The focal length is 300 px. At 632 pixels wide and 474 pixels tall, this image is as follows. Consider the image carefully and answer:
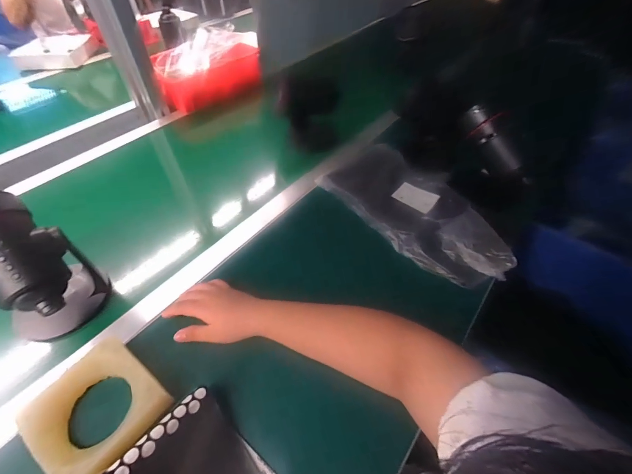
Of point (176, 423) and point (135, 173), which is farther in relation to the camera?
point (135, 173)

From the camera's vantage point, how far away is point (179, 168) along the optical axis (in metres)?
0.93

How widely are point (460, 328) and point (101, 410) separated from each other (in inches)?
18.60

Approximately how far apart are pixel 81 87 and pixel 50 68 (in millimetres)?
333

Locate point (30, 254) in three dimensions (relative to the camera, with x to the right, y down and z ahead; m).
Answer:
(-0.343, 0.020, 0.353)

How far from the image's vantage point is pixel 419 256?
0.48m

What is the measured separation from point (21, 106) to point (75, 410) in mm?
1366

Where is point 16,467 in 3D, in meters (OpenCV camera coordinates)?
(-0.327, 0.251, 0.326)

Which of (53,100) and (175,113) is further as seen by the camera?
(53,100)

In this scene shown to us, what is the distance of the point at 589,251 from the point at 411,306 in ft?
1.32

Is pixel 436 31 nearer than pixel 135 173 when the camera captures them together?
Yes

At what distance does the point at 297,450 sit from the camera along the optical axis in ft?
1.20

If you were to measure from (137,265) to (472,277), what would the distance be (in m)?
1.07

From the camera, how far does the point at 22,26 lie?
115.4 cm

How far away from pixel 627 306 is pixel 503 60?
1.736 ft

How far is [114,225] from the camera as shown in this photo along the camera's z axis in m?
0.98

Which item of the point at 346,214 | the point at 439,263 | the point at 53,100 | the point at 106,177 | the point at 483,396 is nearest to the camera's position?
the point at 483,396

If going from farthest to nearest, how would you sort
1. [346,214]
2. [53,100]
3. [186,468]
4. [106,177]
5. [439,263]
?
1. [53,100]
2. [106,177]
3. [346,214]
4. [439,263]
5. [186,468]

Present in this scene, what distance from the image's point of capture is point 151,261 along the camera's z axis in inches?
43.32

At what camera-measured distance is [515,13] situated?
0.59 metres

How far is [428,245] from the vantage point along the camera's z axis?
0.48 meters

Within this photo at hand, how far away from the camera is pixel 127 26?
635 mm

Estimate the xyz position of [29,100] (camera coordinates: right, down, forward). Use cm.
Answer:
(-113.5, -54.4, 115.3)
